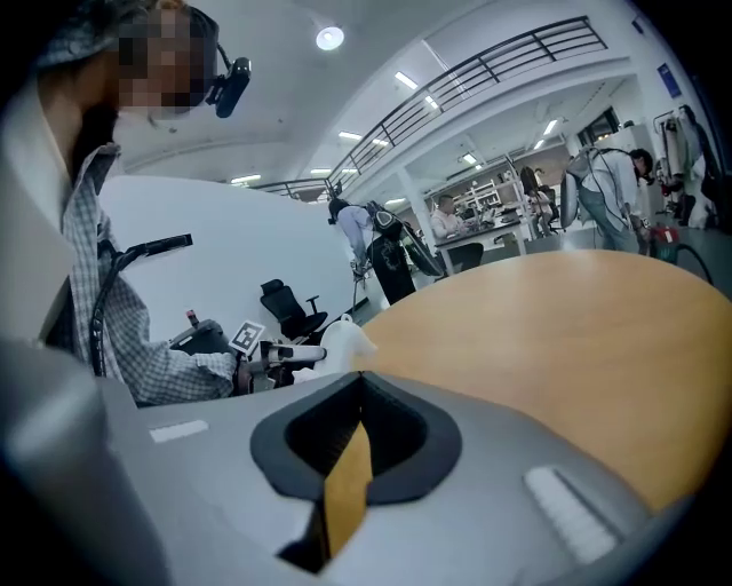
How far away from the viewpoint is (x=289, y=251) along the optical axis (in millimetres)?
2552

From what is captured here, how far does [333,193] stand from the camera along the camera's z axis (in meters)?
4.971

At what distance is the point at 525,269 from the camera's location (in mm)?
427

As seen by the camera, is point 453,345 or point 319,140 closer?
point 453,345

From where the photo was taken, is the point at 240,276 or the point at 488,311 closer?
the point at 488,311

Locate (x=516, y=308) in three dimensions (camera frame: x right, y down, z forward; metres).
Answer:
(0.332, 0.041, 0.310)

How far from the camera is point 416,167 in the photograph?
11.341 feet

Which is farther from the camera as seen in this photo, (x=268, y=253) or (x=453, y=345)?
(x=268, y=253)

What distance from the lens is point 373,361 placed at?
40.9 cm

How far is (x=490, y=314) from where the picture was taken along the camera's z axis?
1.137ft

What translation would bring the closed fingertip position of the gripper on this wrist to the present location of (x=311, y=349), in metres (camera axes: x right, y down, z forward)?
(-0.094, 0.059, 0.200)

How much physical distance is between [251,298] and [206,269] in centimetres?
68.9

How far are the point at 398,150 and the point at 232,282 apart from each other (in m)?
3.779

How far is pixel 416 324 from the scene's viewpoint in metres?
0.479

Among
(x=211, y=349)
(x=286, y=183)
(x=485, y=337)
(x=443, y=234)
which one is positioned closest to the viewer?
(x=485, y=337)

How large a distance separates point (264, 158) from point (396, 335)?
7241mm

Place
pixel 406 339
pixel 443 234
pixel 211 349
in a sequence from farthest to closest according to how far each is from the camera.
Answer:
pixel 443 234, pixel 211 349, pixel 406 339

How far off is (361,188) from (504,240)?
11.822 feet

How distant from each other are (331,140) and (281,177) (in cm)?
266.3

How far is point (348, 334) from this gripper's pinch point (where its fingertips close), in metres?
0.200

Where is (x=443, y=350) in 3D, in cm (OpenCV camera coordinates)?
(15.8, 12.5, 32.6)

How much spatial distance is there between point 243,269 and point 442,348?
8.238 ft

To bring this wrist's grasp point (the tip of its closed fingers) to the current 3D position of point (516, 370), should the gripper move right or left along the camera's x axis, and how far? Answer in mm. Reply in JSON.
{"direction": "right", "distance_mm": 230}

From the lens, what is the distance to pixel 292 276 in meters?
2.525

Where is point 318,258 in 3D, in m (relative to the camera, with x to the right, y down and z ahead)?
(-0.814, -0.548, 2.902)

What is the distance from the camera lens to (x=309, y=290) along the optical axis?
8.828 ft

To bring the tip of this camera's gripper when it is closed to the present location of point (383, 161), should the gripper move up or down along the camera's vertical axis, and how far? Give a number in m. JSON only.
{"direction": "up", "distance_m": 2.854}
